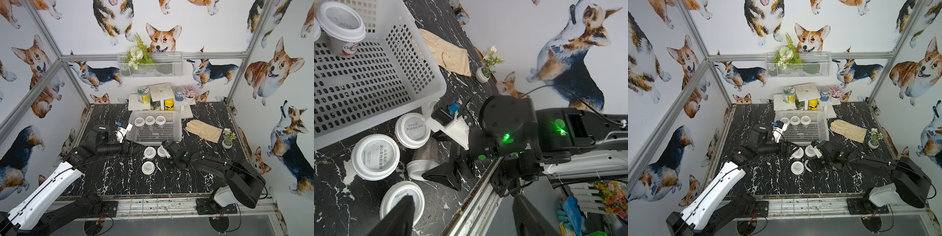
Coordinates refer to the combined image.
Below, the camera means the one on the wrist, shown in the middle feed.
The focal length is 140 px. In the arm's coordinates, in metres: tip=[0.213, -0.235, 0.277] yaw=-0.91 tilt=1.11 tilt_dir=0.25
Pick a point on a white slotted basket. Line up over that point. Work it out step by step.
White slotted basket: pixel (419, 68)
Spot straight below the gripper: (387, 203)
Gap right in the picture ≈ 0.009 m
Gap up in the picture ≈ 0.283 m
Picture right, in the arm's axes = (cos(yaw), sin(yaw)) = (cos(-0.91), sin(-0.91)) = (0.614, -0.790)
Picture up, in the arm's axes = (-sin(yaw), cos(yaw)) = (0.790, 0.614)
Move = gap right × picture right + gap up × picture up = 0.009 × (0.614, -0.790) + 0.283 × (0.790, 0.614) = (0.229, 0.167) m
Target = tip + move = (0.213, -0.235) + (0.229, 0.167) = (0.442, -0.068) m
Length of the move = √(0.229² + 0.167²) = 0.283 m
Lined up before the move (within 0.02 m)? 0.283 ≥ 0.02, so no
